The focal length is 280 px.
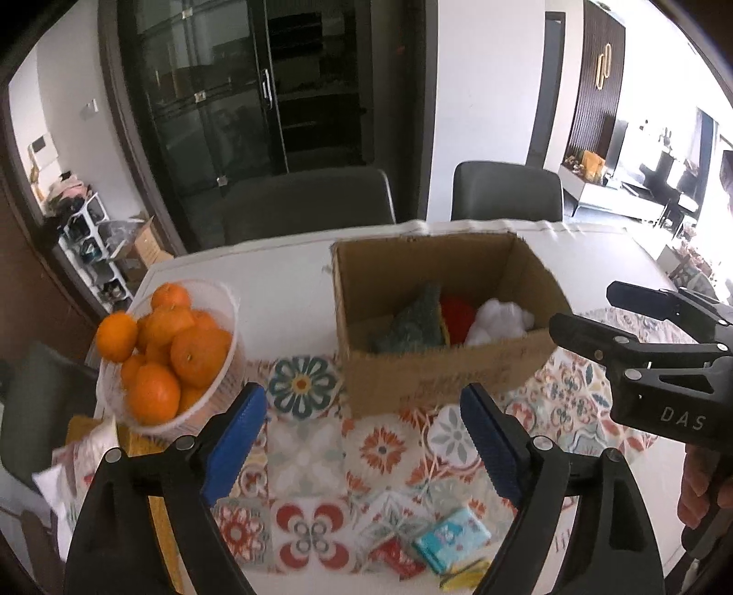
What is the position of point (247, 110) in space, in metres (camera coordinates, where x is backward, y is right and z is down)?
(-1.006, -0.552, -0.954)

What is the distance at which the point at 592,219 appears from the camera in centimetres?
196.9

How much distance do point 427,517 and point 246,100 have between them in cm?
154.5

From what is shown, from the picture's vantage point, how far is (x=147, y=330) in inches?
11.13

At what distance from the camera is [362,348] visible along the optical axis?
376 mm

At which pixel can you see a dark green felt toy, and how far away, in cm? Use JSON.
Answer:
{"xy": [412, 320], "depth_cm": 34.3}

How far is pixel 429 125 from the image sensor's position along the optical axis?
109.2 cm

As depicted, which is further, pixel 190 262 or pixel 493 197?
pixel 493 197

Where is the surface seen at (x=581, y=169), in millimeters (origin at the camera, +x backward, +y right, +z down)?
(-1735, 1982, -1293)

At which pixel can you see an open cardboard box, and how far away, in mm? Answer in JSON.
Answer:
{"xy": [440, 380], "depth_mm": 258}

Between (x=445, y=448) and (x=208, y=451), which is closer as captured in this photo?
(x=208, y=451)

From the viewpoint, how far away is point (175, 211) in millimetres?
1321

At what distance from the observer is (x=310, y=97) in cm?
228.8

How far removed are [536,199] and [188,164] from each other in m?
1.57

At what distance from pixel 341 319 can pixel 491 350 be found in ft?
0.43

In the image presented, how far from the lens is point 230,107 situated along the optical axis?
3.188ft

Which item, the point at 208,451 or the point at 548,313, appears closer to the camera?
the point at 208,451

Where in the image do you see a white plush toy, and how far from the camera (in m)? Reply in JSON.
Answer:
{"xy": [501, 317], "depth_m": 0.287}

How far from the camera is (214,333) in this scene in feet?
0.97

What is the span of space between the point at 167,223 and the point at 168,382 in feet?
5.02
